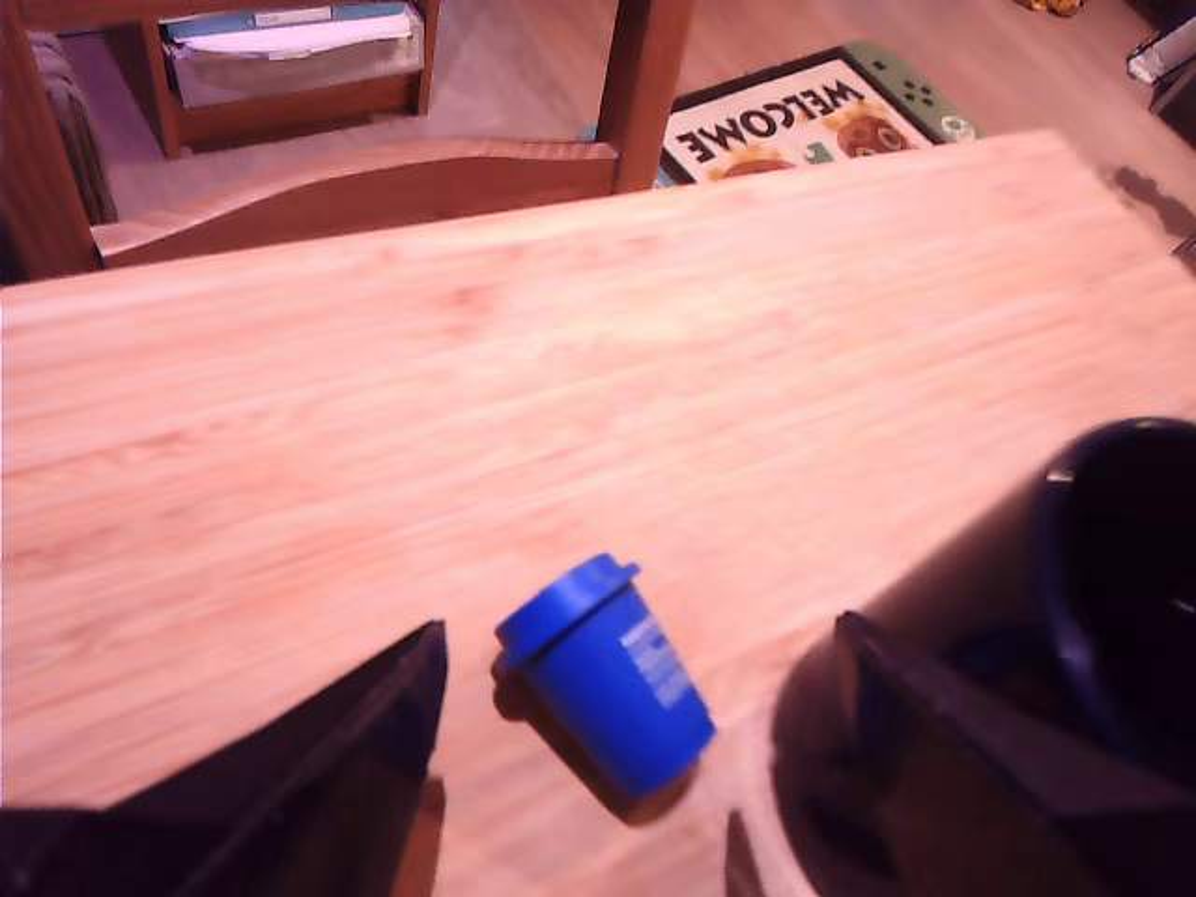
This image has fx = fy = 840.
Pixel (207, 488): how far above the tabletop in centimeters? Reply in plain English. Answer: Its height is 0.0 centimetres.
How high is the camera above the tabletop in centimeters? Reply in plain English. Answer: It's 18.9 centimetres up.
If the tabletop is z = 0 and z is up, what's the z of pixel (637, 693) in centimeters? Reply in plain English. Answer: Its height is 3.1 centimetres.
